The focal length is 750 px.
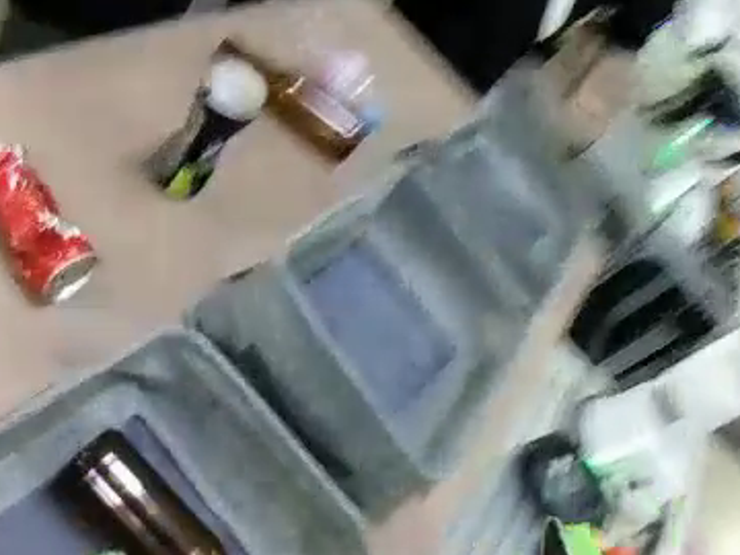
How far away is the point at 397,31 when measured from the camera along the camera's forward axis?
1194mm

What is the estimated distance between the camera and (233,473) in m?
0.519

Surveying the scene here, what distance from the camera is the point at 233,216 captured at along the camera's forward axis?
69.7 cm

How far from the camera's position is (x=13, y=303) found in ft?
1.645

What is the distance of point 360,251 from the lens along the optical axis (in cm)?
77.5

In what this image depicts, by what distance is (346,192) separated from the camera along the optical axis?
0.833 metres

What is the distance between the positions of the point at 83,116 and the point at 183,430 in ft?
1.058

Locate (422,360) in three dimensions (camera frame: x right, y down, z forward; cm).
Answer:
(5.3, 8.2, 74.1)

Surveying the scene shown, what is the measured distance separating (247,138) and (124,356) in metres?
0.385

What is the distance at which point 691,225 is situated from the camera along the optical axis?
1.986 metres

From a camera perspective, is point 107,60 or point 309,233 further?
point 107,60

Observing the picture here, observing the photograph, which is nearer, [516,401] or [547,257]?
[516,401]

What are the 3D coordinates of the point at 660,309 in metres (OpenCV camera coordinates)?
(0.993, 0.091, 2.420)

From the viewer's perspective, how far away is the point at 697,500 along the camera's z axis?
106.1 cm

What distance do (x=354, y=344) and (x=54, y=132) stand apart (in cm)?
33.8

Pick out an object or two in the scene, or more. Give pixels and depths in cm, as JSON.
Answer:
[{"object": "Pepsi can", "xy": [204, 134], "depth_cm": 61.3}, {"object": "red can", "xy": [27, 223], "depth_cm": 50.5}]

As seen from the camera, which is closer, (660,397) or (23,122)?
(23,122)

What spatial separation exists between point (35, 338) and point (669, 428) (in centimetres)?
84.2
